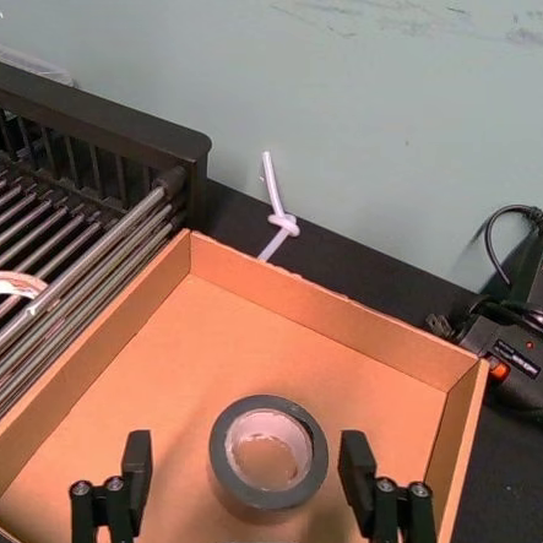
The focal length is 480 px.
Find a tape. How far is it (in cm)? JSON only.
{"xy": [269, 446], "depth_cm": 26.5}
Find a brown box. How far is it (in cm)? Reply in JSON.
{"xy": [215, 327], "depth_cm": 31.7}
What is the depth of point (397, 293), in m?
0.348
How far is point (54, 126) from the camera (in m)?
0.334
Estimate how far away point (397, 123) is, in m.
0.313
